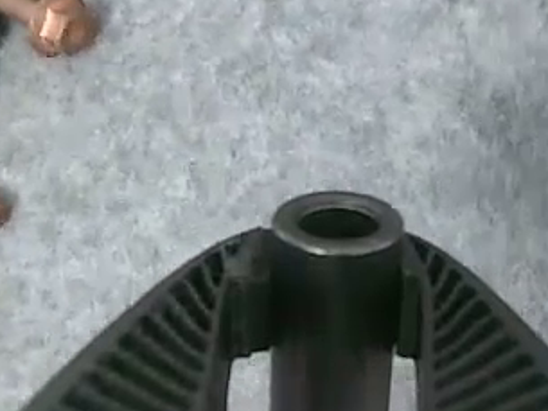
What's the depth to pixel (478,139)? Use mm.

Its depth is about 219 mm.

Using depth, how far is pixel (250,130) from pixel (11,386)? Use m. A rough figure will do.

roughly 0.10 m

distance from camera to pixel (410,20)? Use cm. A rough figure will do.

Somewhere near 23 cm.

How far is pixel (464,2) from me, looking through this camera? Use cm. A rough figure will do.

About 22 cm.

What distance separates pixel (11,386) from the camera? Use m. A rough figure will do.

Close to 0.24 m.

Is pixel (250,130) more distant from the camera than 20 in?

No.

